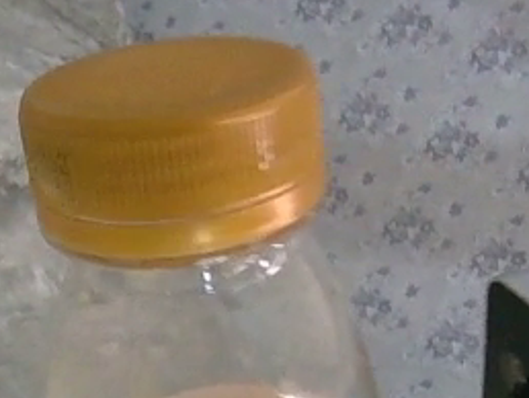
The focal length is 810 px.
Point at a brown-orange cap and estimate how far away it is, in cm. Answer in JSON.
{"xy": [173, 148], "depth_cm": 9.1}
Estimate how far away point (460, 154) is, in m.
0.734
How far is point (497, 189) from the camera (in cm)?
72.5
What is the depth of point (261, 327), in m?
0.111
